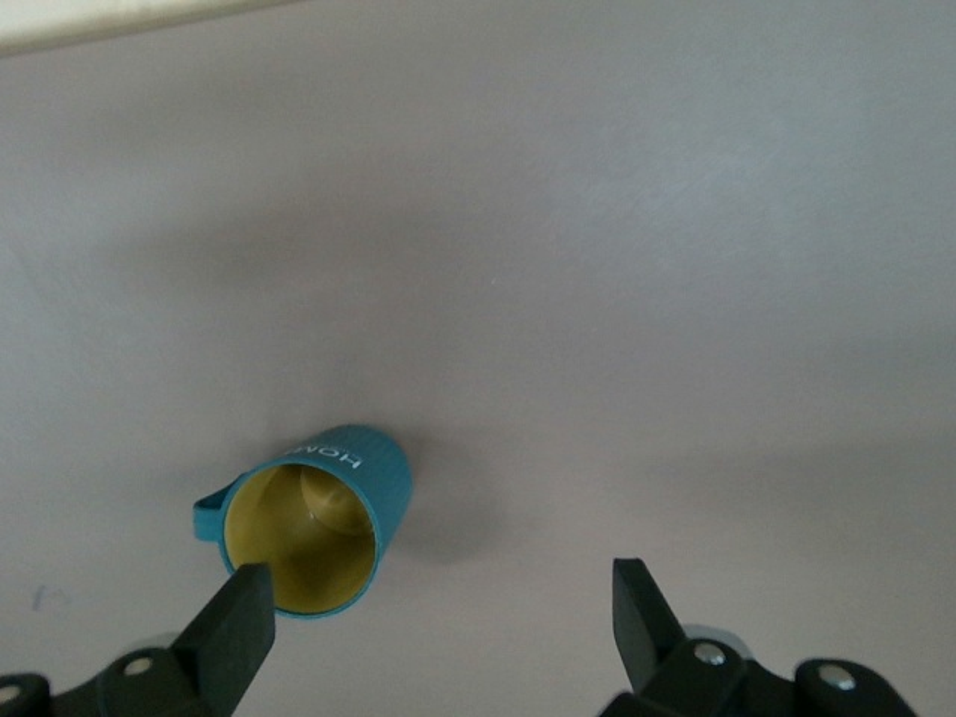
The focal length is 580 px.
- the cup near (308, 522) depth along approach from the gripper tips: 0.190 meters
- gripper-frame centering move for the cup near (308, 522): left by 0.095 meters / down by 0.063 meters
